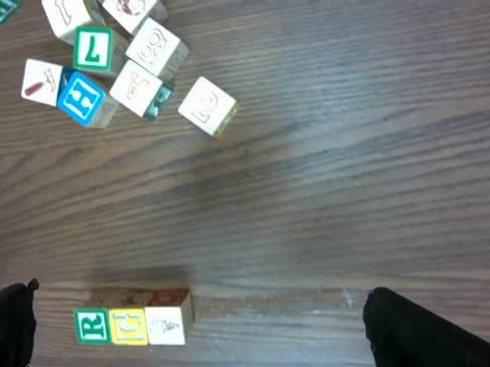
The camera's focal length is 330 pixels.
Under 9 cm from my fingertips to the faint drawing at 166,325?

no

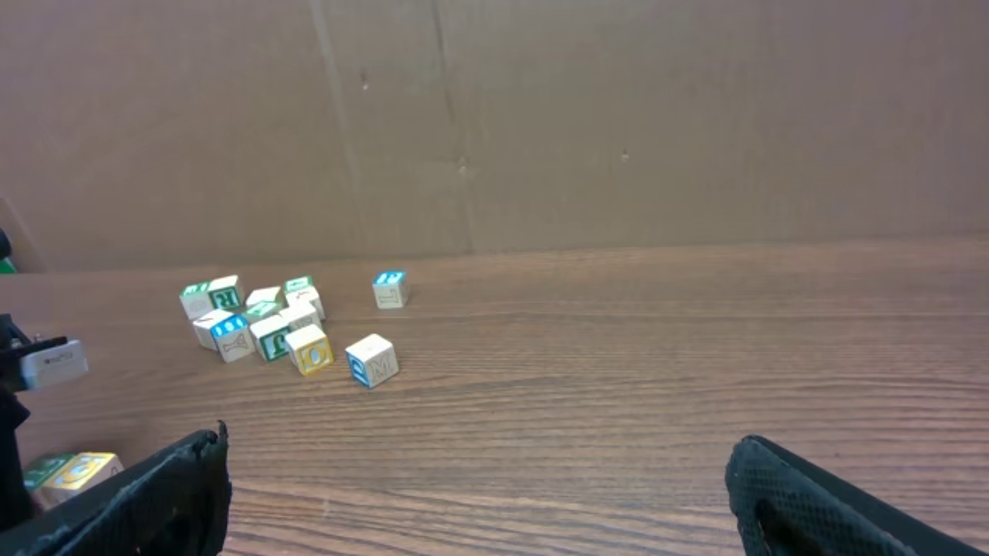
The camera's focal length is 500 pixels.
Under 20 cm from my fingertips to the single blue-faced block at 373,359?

no

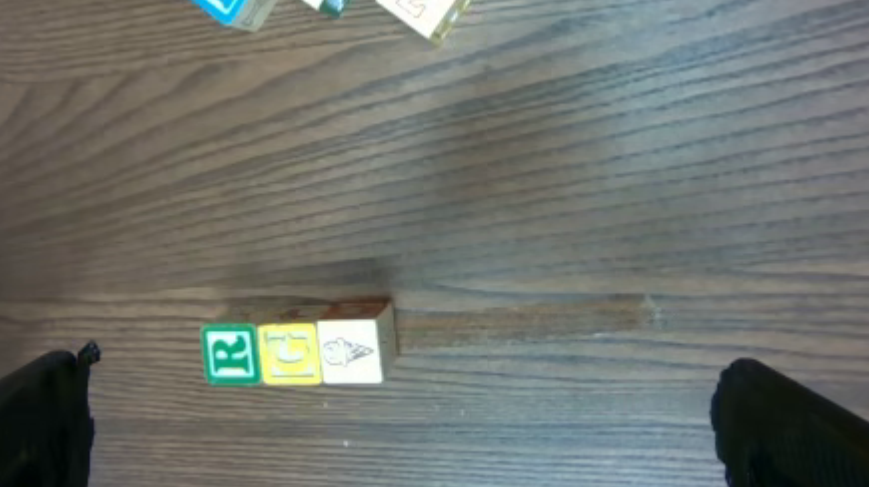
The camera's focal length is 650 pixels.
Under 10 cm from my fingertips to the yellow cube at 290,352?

no

